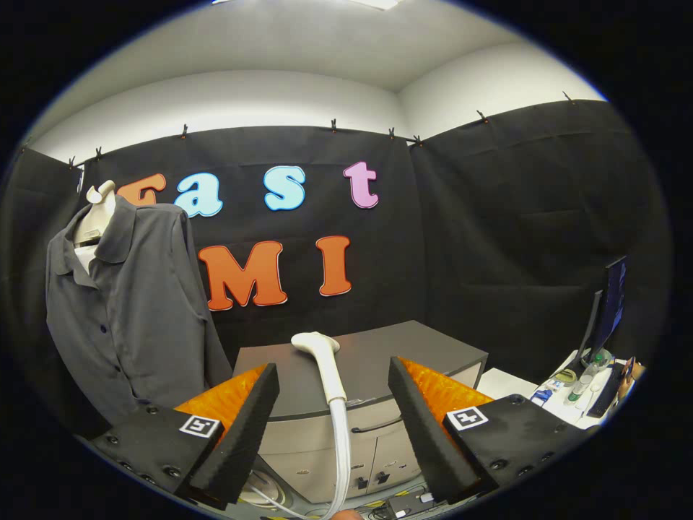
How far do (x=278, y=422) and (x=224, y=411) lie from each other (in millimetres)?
325

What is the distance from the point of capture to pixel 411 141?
4.663 feet

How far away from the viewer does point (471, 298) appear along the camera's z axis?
1.156 meters

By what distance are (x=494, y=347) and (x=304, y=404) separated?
3.689 ft

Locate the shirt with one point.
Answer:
[126, 304]

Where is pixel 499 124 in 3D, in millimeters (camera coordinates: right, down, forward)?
(816, -818, 825)

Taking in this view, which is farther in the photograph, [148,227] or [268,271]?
[268,271]

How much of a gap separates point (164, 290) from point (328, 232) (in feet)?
2.991

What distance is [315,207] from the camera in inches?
45.35

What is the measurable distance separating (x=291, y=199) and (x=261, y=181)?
0.185 meters

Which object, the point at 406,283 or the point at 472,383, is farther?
the point at 406,283

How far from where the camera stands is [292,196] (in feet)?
3.617

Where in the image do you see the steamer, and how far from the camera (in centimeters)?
[325, 365], 42.1 centimeters

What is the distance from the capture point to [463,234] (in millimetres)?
1184

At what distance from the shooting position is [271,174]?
1057 mm

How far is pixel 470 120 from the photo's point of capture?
3.643 ft

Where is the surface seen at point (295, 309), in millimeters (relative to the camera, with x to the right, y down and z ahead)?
(-249, 278, 1118)

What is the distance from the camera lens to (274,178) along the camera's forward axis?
3.485 ft
